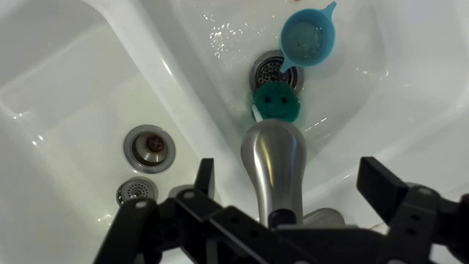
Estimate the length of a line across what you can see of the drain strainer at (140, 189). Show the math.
Actual size ~ 8.5 cm
Edge pixels: (116, 193), (156, 187)
Size in the image = sqrt((156 - 116)**2 + (193 - 187)**2) = 40 px
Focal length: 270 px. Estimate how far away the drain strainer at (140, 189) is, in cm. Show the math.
Distance = focal length * actual size / size in the image = 270 * 8.5 / 40 = 57.4 cm
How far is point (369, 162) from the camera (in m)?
0.147
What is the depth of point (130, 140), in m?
0.589
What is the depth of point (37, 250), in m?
0.498
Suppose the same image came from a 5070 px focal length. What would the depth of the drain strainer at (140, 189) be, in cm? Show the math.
Distance = focal length * actual size / size in the image = 5070 * 8.5 / 40 = 1077.4 cm
